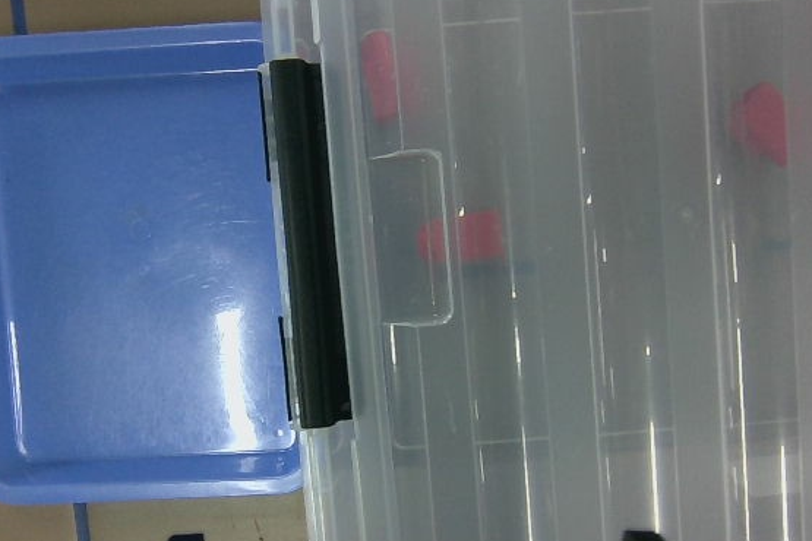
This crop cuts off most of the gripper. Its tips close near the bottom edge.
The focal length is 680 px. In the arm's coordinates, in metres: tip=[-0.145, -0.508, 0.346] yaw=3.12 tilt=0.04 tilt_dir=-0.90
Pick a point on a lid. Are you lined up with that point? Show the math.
Lid: pixel (106, 190)
Where the gripper would land: (394, 339)
Error right in the picture ≈ -0.214 m
Error up in the picture ≈ 0.111 m
Picture right, in the arm's axes = (cos(yaw), sin(yaw)) = (cos(3.12), sin(3.12)) = (-1.000, 0.022)
Picture up, in the arm's axes = (-sin(yaw), cos(yaw)) = (-0.022, -1.000)
Move = error right × picture right + error up × picture up = -0.214 × (-1.000, 0.022) + 0.111 × (-0.022, -1.000) = (0.212, -0.116) m
Goal = tip + move = (-0.145, -0.508) + (0.212, -0.116) = (0.067, -0.624) m
Distance to move = √(0.212² + (-0.116)²) = 0.242 m
Lined up (within 0.02 m)? 0.242 ≥ 0.02, so no
